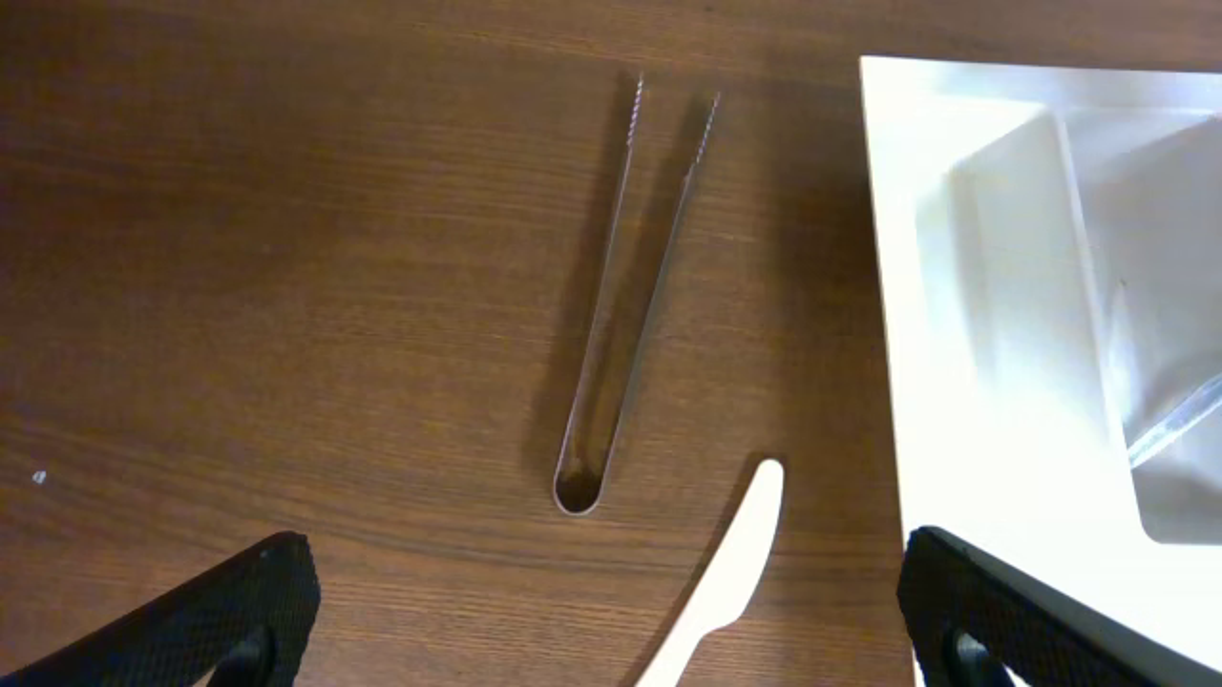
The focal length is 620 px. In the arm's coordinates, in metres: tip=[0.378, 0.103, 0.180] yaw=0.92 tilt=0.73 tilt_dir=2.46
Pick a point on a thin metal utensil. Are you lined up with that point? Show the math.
Thin metal utensil: pixel (579, 483)
Going straight down, the gripper lands at: (599, 534)
Gap right in the picture ≈ -0.010 m
Gap up in the picture ≈ 0.023 m
Picture right, in the arm's axes = (cos(yaw), sin(yaw)) = (cos(0.92), sin(0.92)) = (0.606, 0.796)
Picture up, in the arm's axes = (-sin(yaw), cos(yaw)) = (-0.796, 0.606)
Move = gap right × picture right + gap up × picture up = -0.010 × (0.606, 0.796) + 0.023 × (-0.796, 0.606) = (-0.024, 0.006) m
Goal = tip + move = (0.378, 0.103) + (-0.024, 0.006) = (0.354, 0.109) m
Length of the move = √((-0.024)² + 0.006²) = 0.025 m
Lined up (within 0.02 m)? 0.025 ≥ 0.02, so no
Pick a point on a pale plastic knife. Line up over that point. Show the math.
Pale plastic knife: pixel (722, 592)
Going straight down, the gripper lands at: (599, 534)
Gap right in the picture ≈ 0.055 m
Gap up in the picture ≈ -0.024 m
Picture right, in the arm's axes = (cos(yaw), sin(yaw)) = (cos(0.92), sin(0.92)) = (0.606, 0.796)
Picture up, in the arm's axes = (-sin(yaw), cos(yaw)) = (-0.796, 0.606)
Move = gap right × picture right + gap up × picture up = 0.055 × (0.606, 0.796) + (-0.024) × (-0.796, 0.606) = (0.052, 0.029) m
Goal = tip + move = (0.378, 0.103) + (0.052, 0.029) = (0.430, 0.132) m
Length of the move = √(0.052² + 0.029²) = 0.060 m
Lined up already (within 0.02 m)? 0.060 ≥ 0.02, so no
